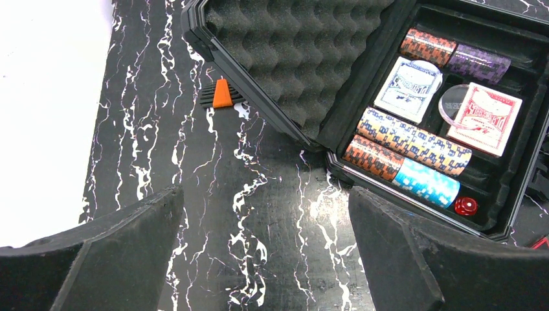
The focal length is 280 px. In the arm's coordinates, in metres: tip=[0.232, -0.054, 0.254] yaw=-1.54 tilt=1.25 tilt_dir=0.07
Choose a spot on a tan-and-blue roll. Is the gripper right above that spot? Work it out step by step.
Tan-and-blue roll: pixel (424, 147)
Where the gripper would land: (288, 236)
Gap right in the picture ≈ 0.172 m
Gap up in the picture ≈ 0.100 m
Picture right, in the arm's axes = (cos(yaw), sin(yaw)) = (cos(-1.54), sin(-1.54)) = (0.031, -1.000)
Picture up, in the arm's axes = (-sin(yaw), cos(yaw)) = (1.000, 0.031)
Move = gap right × picture right + gap up × picture up = 0.172 × (0.031, -1.000) + 0.100 × (1.000, 0.031) = (0.105, -0.169) m
Goal = tip + move = (0.232, -0.054) + (0.105, -0.169) = (0.337, -0.223) m
Distance to move = √(0.105² + (-0.169)²) = 0.199 m
Lined up (within 0.02 m)? 0.199 ≥ 0.02, so no
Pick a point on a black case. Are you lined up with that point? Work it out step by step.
Black case: pixel (401, 15)
Where the gripper would land: (288, 236)
Gap right in the picture ≈ 0.172 m
Gap up in the picture ≈ 0.301 m
Picture right, in the arm's axes = (cos(yaw), sin(yaw)) = (cos(-1.54), sin(-1.54)) = (0.031, -1.000)
Picture up, in the arm's axes = (-sin(yaw), cos(yaw)) = (1.000, 0.031)
Move = gap right × picture right + gap up × picture up = 0.172 × (0.031, -1.000) + 0.301 × (1.000, 0.031) = (0.306, -0.163) m
Goal = tip + move = (0.232, -0.054) + (0.306, -0.163) = (0.538, -0.217) m
Distance to move = √(0.306² + (-0.163)²) = 0.347 m
Lined up (within 0.02 m)? 0.347 ≥ 0.02, so no
